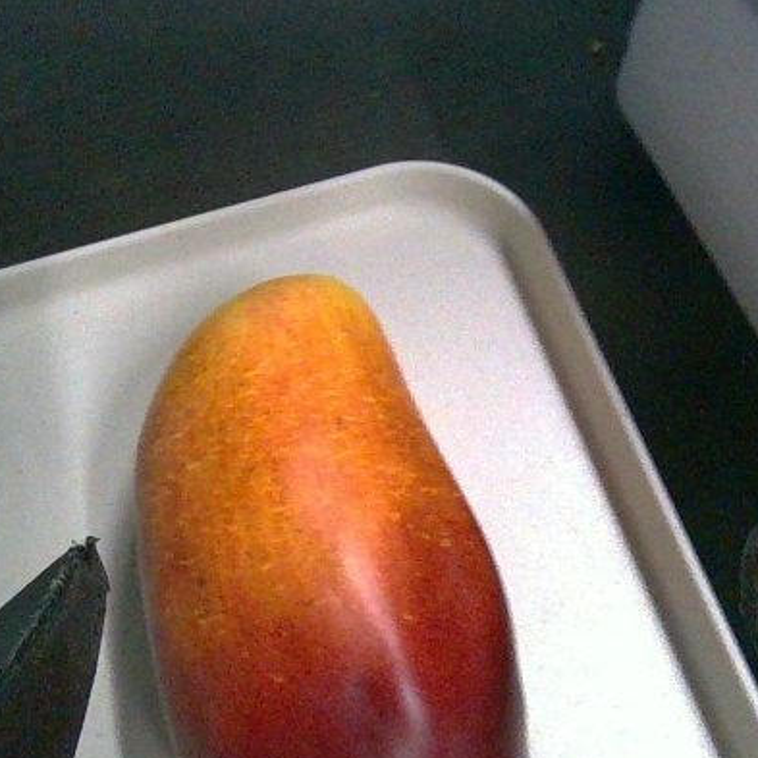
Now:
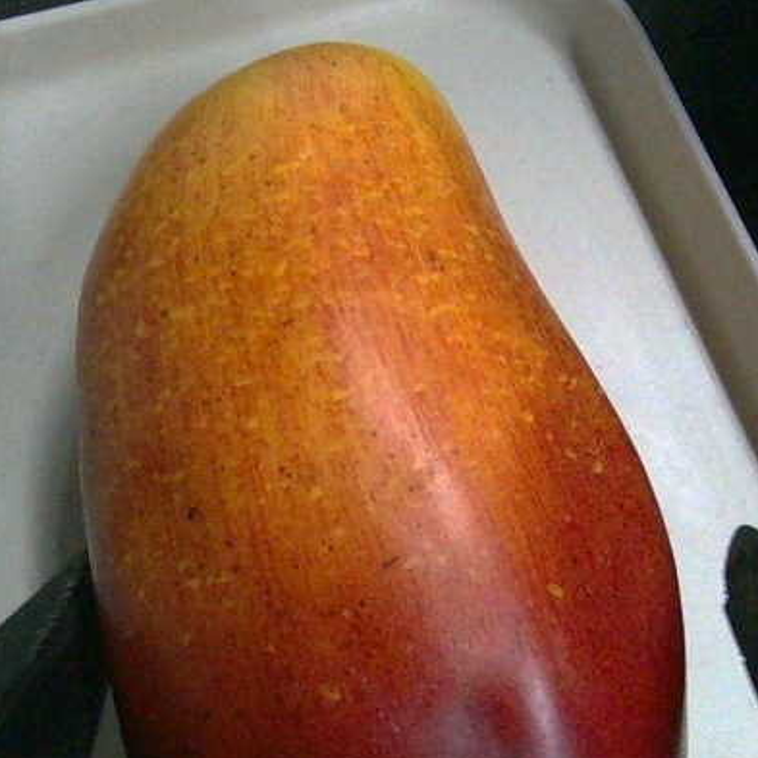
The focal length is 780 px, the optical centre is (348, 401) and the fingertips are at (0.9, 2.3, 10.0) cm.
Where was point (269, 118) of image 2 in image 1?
[243, 341]
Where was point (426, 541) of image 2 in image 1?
[328, 590]
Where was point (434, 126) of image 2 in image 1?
[350, 331]
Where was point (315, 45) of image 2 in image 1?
[278, 281]
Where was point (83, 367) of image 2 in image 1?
[139, 498]
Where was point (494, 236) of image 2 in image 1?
[387, 401]
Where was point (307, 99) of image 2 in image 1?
[266, 326]
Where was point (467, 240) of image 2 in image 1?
[364, 407]
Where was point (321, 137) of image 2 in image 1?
[274, 352]
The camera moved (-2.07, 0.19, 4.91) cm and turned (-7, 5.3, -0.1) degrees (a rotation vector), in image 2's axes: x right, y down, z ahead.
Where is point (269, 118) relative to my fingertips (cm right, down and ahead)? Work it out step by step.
Same point in image 1: (243, 341)
Lens distortion: small
Corrected for the turn = (243, 341) rotated by (7, -5.3, 0.1) degrees = (166, 242)
Disparity in y = 242 - 118 = 124 px
Pixels from centre = 242 - 401 = -159 px
Depth = (focal length * move down - pixels from centre * move ahead) / disparity = (780 * 0.19 - (-159) * 4.91) / 124 = (148.2 - (-780.69)) / 124 = 928.89 / 124 = 7.5 cm
Right of the camera = (x - centre x) * depth / focal length = (269 - 348) * 7.5 / 780 = -0.8 cm
Down from the camera = (y - centre y) * depth / focal length = (118 - 401) * 7.5 / 780 = -2.7 cm
From the fingertips = (right, down, depth) - fingertips = (-0.8, -2.7, 7.5) - (0.9, 2.3, 10.0) = (-1.7, -5.0, -2.5) cm
Between the fingers? no
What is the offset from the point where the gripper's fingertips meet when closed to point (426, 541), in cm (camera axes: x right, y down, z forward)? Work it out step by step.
Same point in image 1: (328, 590)
Lens distortion: small
Corrected for the turn = (328, 590) rotated by (7, -5.3, 0.1) degrees = (256, 492)
Disparity in x = 256 - 426 = -170 px
Pixels from centre = 256 - 348 = -92 px
Depth = (focal length * move right - pixels from centre * move ahead) / disparity = (780 * (-2.07) - (-92) * 4.91) / (-170) = (-1614.6 - (-451.72)) / (-170) = -1162.88 / (-170) = 6.8 cm
Right of the camera = (x - centre x) * depth / focal length = (426 - 348) * 6.8 / 780 = 0.7 cm
Down from the camera = (y - centre y) * depth / focal length = (541 - 401) * 6.8 / 780 = 1.2 cm
From the fingertips = (right, down, depth) - fingertips = (0.7, 1.2, 6.8) - (0.9, 2.3, 10.0) = (-0.2, -1.1, -3.2) cm
Between the fingers? no
